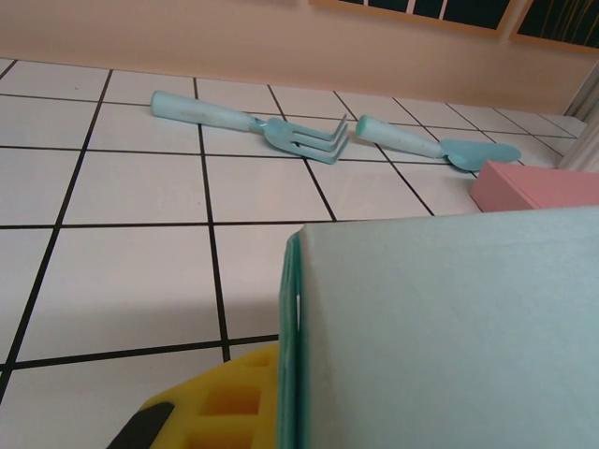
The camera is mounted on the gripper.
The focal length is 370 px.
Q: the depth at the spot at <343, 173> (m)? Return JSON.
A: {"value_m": 0.366}
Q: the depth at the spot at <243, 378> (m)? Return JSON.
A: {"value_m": 0.072}
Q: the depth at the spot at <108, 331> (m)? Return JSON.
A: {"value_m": 0.193}
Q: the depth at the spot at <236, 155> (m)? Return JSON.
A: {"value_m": 0.354}
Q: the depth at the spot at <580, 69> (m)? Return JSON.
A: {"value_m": 0.681}
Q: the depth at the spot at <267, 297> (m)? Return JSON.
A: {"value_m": 0.230}
